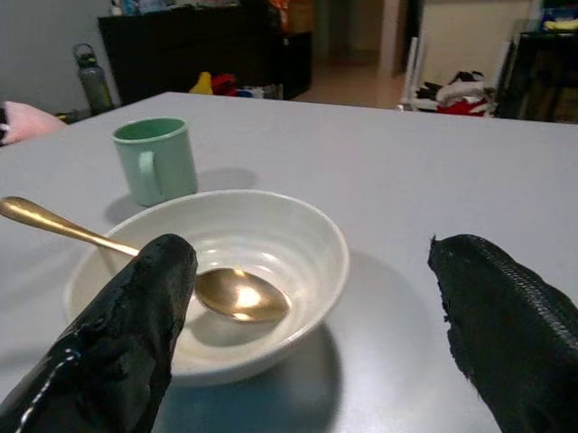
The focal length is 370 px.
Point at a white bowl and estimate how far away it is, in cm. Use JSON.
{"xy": [269, 234], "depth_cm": 28.1}
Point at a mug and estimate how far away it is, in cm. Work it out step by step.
Location: (153, 146)
Edge pixels: (124, 168), (190, 150)
Apparent size = sqrt((190 - 124)^2 + (168 - 150)^2) = 68 px
Physical size: about 6.8 cm
Distance = focal length * physical size / apparent size = 370 * 6.8 / 68 = 37.0 cm
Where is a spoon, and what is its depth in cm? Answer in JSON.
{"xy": [236, 293], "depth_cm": 23.0}
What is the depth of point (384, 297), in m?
0.26
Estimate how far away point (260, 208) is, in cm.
28.5
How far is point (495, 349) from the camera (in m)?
0.07
